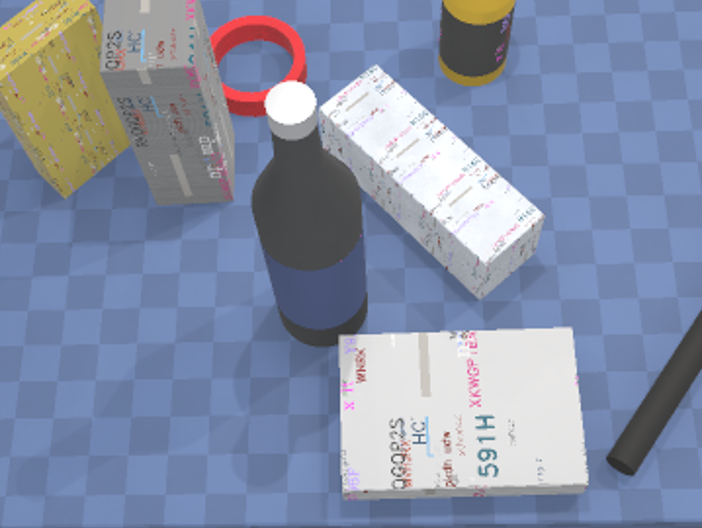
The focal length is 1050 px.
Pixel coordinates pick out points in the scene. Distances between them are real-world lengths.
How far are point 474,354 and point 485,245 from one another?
0.288 ft

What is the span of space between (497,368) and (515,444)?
0.208ft

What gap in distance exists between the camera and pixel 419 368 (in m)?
0.833

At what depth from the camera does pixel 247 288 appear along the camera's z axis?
2.963ft

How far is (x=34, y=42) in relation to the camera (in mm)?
803

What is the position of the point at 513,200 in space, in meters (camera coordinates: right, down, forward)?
(0.131, -0.051, 0.851)

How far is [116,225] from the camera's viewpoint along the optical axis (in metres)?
0.935

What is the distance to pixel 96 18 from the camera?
2.712 ft

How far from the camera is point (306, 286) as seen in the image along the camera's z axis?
2.514ft

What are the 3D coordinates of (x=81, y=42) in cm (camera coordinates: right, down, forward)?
(-21.1, -17.3, 83.1)

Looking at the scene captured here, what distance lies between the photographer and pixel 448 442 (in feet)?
2.644

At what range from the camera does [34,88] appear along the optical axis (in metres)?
0.825

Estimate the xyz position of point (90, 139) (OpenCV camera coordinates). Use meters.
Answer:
(-0.227, -0.108, 0.920)

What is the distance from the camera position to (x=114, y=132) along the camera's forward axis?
93.9 cm
